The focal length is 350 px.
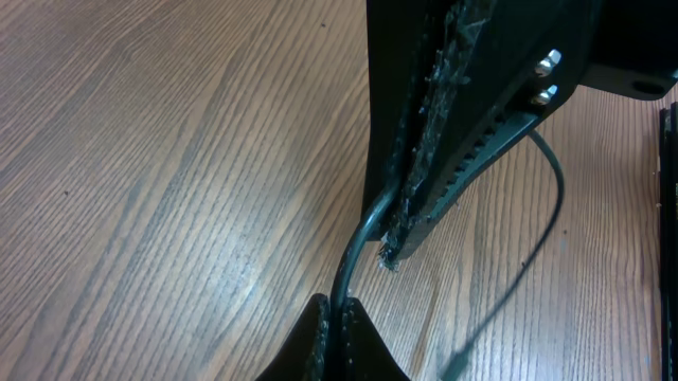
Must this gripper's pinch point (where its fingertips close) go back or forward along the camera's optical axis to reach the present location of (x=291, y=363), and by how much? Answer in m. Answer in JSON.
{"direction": "back", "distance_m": 0.037}

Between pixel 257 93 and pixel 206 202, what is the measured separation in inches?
4.80

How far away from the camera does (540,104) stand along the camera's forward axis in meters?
0.10

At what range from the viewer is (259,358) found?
10.04 inches

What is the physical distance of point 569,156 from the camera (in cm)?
38.3

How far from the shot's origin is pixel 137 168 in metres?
0.29

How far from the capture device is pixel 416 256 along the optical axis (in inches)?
12.09

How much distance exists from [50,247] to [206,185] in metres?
0.12

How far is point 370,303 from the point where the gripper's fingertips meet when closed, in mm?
200

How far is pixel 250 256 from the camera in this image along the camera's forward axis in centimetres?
28.1

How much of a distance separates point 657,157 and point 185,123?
52.9 centimetres

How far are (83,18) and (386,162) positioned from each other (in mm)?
400

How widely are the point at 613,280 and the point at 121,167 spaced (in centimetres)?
46.9

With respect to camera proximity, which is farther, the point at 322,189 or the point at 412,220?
the point at 322,189

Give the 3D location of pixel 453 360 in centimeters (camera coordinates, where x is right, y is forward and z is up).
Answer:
(9.3, 28.0, -13.9)

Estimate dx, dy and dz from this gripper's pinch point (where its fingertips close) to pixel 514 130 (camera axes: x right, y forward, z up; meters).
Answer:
(0.053, 0.007, 0.052)

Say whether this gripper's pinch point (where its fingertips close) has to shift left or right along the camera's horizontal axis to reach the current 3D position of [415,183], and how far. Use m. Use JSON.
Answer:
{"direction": "right", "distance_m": 0.020}

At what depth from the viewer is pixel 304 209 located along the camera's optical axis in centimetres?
30.5

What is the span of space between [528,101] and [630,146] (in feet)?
1.39

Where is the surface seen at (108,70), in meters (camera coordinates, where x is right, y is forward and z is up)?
(-0.219, 0.322, 0.114)

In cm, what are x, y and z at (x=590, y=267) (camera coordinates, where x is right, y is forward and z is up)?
(24.6, 33.5, -7.5)

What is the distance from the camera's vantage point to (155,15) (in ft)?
1.17

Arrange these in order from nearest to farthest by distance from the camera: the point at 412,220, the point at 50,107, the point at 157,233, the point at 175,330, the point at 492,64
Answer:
the point at 492,64 → the point at 412,220 → the point at 175,330 → the point at 157,233 → the point at 50,107

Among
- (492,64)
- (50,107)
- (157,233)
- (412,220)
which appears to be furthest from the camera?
(50,107)

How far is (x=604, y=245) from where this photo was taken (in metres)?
0.35

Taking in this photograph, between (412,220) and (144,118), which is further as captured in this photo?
(144,118)

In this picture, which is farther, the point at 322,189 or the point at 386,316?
the point at 322,189
